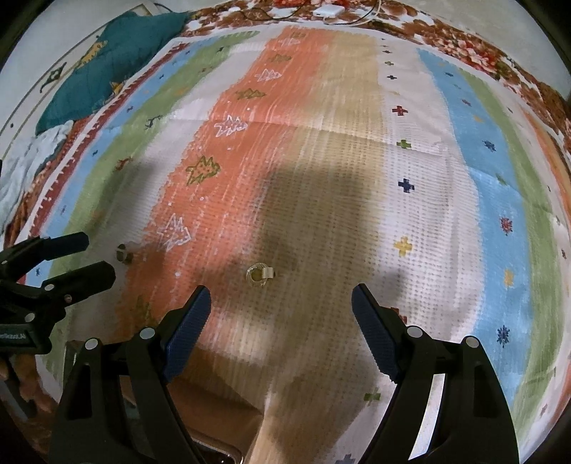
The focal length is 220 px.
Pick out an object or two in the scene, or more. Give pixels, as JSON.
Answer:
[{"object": "gold ring", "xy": [260, 273]}, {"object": "teal cushion", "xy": [106, 71]}]

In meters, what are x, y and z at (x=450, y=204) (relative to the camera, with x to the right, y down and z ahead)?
(0.154, -0.027, 0.161)

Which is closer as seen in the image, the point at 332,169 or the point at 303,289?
the point at 303,289

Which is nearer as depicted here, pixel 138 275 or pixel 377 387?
pixel 377 387

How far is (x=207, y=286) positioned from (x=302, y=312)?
0.07 metres

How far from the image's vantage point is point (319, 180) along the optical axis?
18.6cm

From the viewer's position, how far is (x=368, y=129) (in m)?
0.20

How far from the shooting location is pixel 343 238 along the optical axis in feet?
0.54

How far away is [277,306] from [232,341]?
1.68 inches

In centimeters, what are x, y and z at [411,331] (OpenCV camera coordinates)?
(5.1, 3.9, 7.1)

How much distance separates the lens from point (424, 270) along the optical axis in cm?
14.6

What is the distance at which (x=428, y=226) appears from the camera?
15.8cm

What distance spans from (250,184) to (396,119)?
0.611 ft

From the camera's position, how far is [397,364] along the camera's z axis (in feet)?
0.20

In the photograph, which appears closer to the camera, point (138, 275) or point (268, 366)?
point (268, 366)

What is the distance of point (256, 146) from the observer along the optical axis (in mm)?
208

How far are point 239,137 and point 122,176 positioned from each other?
162 millimetres

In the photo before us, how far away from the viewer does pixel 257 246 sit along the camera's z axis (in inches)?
6.64
